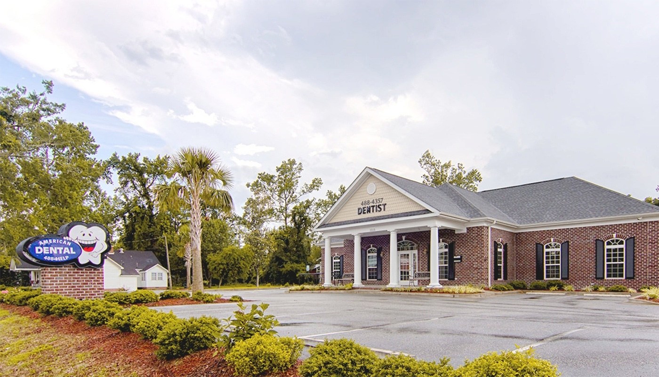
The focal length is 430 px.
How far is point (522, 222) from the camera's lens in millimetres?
24781

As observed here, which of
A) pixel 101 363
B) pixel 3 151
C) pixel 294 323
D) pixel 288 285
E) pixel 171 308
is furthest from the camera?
pixel 288 285

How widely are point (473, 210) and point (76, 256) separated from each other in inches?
747

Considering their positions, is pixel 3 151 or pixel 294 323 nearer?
pixel 294 323

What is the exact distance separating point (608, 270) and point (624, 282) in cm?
84

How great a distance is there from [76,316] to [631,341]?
11291 mm

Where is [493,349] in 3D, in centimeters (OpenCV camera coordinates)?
(242, 238, 629)

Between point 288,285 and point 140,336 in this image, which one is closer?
point 140,336

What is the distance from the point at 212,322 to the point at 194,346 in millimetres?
427

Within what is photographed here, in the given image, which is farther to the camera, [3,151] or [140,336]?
[3,151]

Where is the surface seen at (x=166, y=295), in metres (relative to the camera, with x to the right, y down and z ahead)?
(-5.68, 3.74, 14.90)

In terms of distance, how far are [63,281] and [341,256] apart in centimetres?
1951

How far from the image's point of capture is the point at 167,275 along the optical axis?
1852 inches

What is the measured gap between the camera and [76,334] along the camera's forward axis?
8.87 meters

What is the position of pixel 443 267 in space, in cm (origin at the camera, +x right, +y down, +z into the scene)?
(641, 445, 2394)

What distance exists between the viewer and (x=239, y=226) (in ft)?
178

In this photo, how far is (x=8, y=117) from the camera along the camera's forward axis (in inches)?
939

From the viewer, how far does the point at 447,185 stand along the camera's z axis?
28.5m

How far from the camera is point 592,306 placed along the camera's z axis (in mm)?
13562

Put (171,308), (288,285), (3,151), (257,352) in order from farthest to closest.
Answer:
(288,285)
(3,151)
(171,308)
(257,352)

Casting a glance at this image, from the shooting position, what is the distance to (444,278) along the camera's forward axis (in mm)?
23734

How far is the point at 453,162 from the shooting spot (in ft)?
151

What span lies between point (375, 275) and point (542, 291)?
9.50 m
